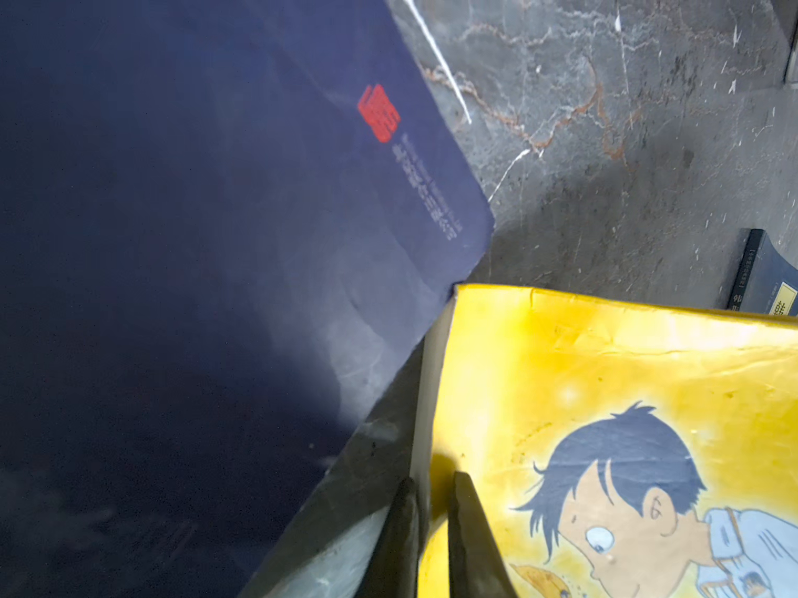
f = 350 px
> Horizontally, is the gripper to the left or right of the yellow cartoon book at [701, 461] in the frame?
Left
> Using the wrist camera's axes, express the position of the dark-covered book at [770, 285] relative to the yellow cartoon book at [701, 461] as left/right, up/down and forward/back distances. (in centimeters) Round it.
Right: 24 cm, up: 6 cm, forward: 23 cm
